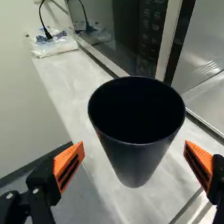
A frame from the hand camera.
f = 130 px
What depth would a depth sensor at the camera report for the spot at pixel x=24, y=156? Report lengths in cm. Round it. About 111 cm
Camera-wise, the microwave @ x=136, y=25 or the countertop @ x=69, y=81, which is closer? The microwave
What is the direct line distance between the microwave @ x=136, y=25 and the countertop @ x=69, y=81? Report lengths in cm. Round it. About 29 cm
